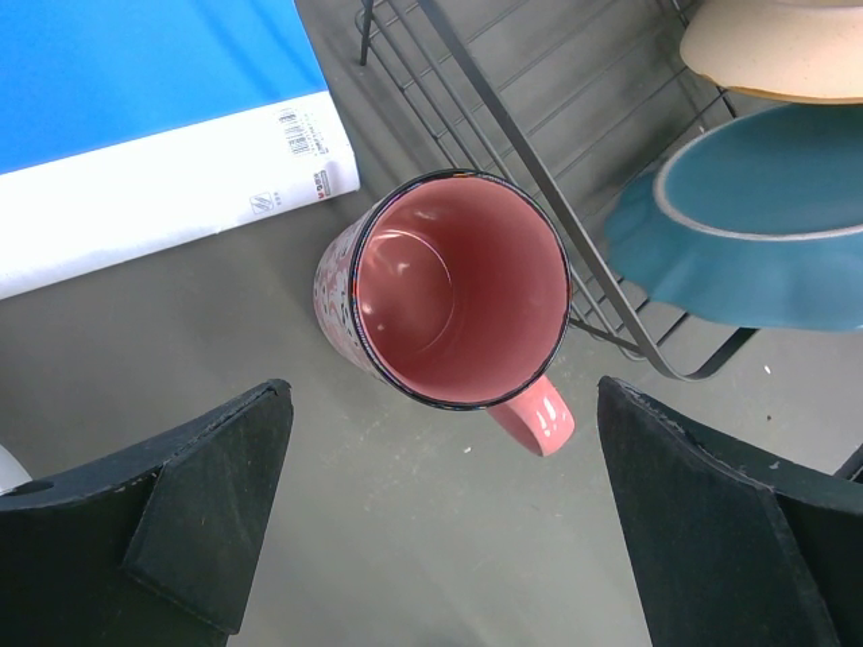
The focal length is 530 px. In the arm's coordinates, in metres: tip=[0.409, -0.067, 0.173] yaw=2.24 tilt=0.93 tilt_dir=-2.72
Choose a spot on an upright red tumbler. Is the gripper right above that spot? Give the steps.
Upright red tumbler: at (459, 286)
Spot straight below the gripper: (410, 381)
Offset right in the picture ≈ 0.053 m
Offset up in the picture ≈ 0.043 m
Picture right, in the arm's axes = (cos(yaw), sin(yaw)) = (cos(2.24), sin(2.24)) = (-0.620, 0.784)
Picture up, in the arm's axes = (-sin(yaw), cos(yaw)) = (-0.784, -0.620)
Move = offset right * picture right + offset up * picture up = 0.053 * (-0.620, 0.784) + 0.043 * (-0.784, -0.620) = (-0.067, 0.015) m
Goal = tip + move = (0.409, -0.067) + (-0.067, 0.015) = (0.342, -0.052) m
Length of the move = sqrt((-0.067)^2 + 0.015^2) = 0.069 m
Lined up (within 0.02 m)? 0.069 >= 0.02, so no
